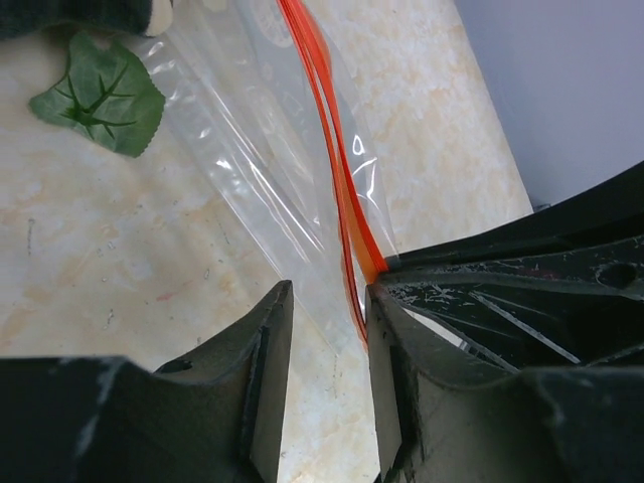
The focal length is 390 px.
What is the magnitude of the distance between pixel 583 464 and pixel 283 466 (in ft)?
0.918

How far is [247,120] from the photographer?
29.3 cm

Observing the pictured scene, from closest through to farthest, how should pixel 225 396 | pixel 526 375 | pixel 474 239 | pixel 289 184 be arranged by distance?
pixel 526 375 < pixel 225 396 < pixel 474 239 < pixel 289 184

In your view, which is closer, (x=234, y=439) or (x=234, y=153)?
(x=234, y=439)

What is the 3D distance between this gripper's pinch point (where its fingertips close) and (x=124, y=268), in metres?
0.137

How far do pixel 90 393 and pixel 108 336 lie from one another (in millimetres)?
207

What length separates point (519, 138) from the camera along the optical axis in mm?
626

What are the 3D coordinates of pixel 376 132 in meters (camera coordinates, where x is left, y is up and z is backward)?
(-0.050, 0.110, -0.393)

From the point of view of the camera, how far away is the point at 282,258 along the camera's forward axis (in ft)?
0.968

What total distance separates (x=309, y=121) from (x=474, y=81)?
1.130 ft

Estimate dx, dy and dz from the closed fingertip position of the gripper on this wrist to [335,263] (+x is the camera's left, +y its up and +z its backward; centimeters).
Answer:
(-0.6, 0.2, -18.1)

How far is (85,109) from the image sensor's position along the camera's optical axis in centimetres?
21.7

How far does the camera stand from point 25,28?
0.553 feet

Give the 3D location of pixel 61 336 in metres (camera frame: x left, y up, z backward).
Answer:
(0.135, -0.048, -0.198)

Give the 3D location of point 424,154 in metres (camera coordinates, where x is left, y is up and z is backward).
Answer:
(-0.110, 0.099, -0.444)

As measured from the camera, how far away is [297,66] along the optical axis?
33.3 cm

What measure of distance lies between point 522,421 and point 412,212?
38.3 centimetres

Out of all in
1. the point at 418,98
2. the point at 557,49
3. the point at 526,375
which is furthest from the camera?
the point at 557,49

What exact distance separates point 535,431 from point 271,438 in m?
0.088

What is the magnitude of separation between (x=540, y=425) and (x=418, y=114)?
0.453m

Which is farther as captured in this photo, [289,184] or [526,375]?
[289,184]

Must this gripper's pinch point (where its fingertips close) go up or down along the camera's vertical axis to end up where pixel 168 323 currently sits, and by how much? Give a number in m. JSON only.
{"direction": "down", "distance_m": 0.029}

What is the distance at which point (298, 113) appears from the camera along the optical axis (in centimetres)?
32.7

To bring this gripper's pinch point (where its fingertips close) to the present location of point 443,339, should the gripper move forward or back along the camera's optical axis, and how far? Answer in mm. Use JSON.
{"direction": "back", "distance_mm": 57}

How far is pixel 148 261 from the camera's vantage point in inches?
9.12

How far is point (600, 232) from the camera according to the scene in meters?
0.127

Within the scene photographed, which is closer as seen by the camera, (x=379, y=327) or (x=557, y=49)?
(x=379, y=327)
